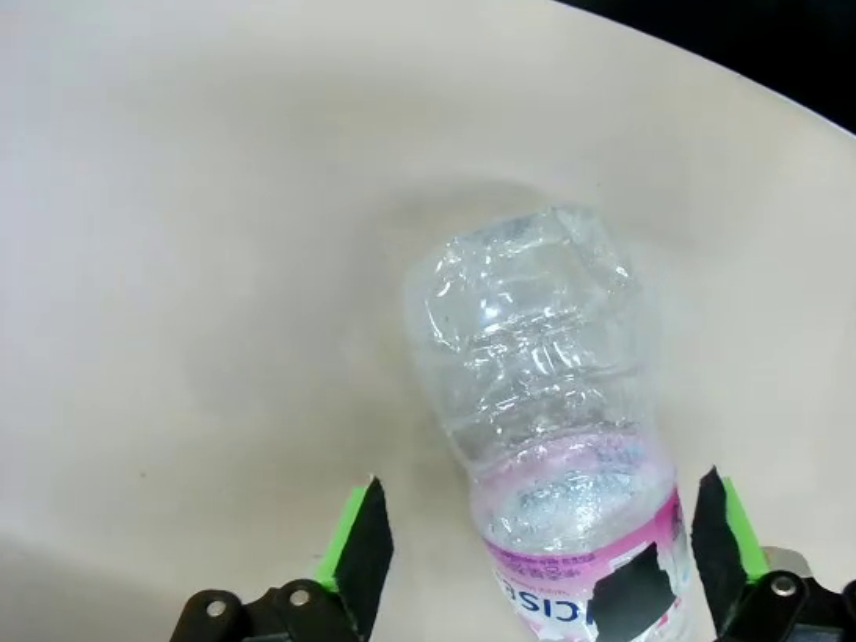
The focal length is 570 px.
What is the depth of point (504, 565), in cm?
13.1
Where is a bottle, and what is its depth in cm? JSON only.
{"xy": [547, 418], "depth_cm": 11.7}
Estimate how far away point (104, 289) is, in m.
0.13
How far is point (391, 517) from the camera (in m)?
0.17
